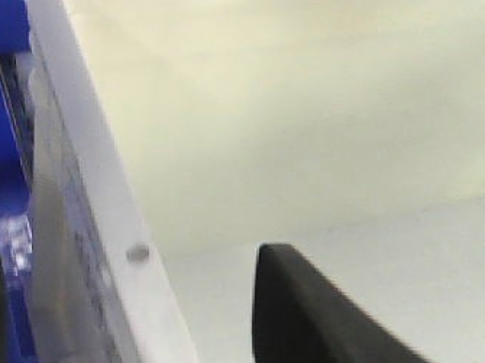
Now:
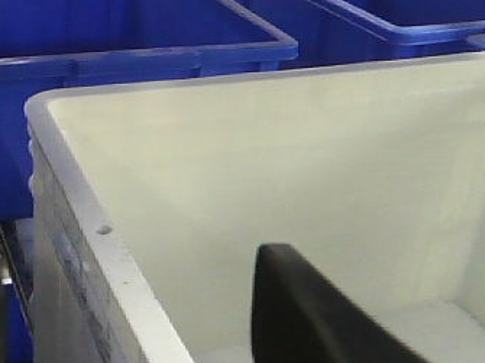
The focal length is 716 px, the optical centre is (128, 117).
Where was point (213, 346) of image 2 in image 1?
[241, 243]
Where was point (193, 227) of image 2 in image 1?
[237, 126]
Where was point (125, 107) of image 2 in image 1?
out of view
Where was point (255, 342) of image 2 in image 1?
on the gripper
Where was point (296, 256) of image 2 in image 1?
on the gripper
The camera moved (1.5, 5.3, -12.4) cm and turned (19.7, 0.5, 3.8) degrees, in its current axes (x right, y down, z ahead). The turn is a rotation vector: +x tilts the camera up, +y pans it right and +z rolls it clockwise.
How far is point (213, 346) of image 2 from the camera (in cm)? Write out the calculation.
Match in image 1: (241, 243)
Lens distortion: small
With the camera's turn undone = (241, 243) rotated by (-19.7, -0.5, -3.8) degrees = (267, 515)
Disparity in y = 515 − 346 = 169 px
Pixels from centre = 515 − 117 = 398 px
Depth = (focal length × move down − pixels from centre × move ahead) / disparity = (716 × 5.3 − 398 × (-12.4)) / 169 = (3794.8 − (-4935.2)) / 169 = 8730 / 169 = 51.7 cm
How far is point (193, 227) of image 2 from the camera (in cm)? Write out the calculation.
Match in image 1: (237, 126)
Lens distortion: small
With the camera's turn undone = (237, 126) rotated by (-19.7, -0.5, -3.8) degrees = (246, 375)
Disparity in y = 375 − 227 = 148 px
Pixels from centre = 375 − 117 = 258 px
Depth = (focal length × move down − pixels from centre × move ahead) / disparity = (716 × 5.3 − 258 × (-12.4)) / 148 = (3794.8 − (-3199.2)) / 148 = 6994 / 148 = 47.3 cm
